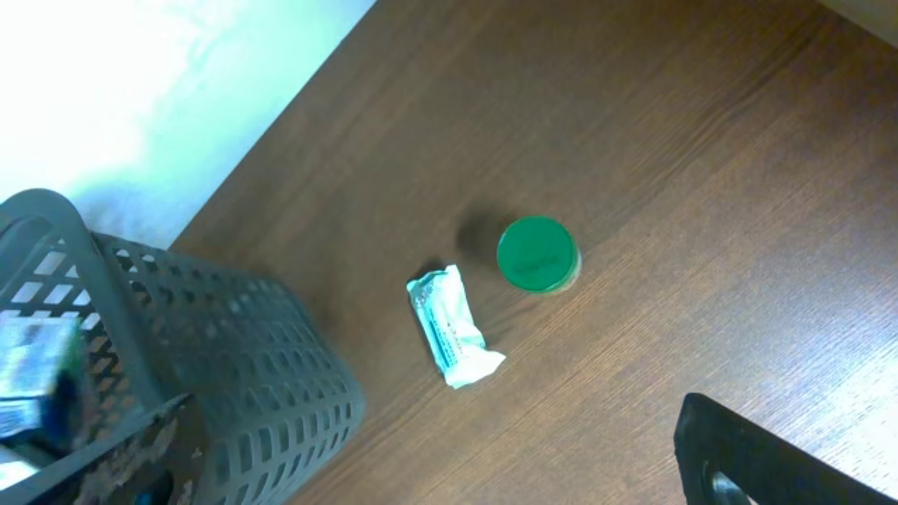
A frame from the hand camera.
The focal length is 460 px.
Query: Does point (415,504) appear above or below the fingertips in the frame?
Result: below
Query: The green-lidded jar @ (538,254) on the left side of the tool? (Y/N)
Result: N
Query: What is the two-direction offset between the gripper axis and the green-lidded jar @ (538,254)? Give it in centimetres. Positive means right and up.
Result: [7.8, -9.4]
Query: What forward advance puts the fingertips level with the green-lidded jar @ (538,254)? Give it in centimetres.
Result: 28.3
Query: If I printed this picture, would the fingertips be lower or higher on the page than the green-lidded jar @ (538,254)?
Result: lower
